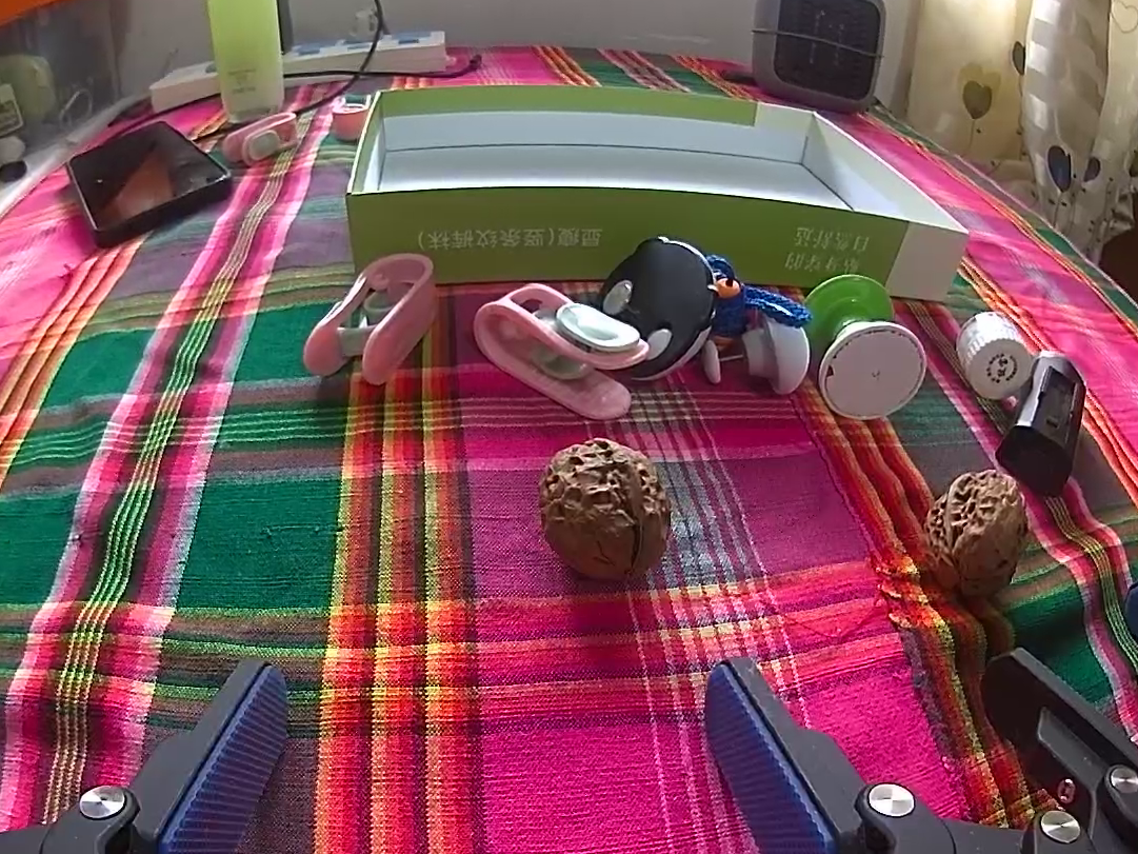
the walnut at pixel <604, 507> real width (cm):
2.6
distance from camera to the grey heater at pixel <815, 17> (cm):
37.7
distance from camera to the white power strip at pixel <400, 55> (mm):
426
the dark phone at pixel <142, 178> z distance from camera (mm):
279
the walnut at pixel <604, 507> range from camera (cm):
12.3
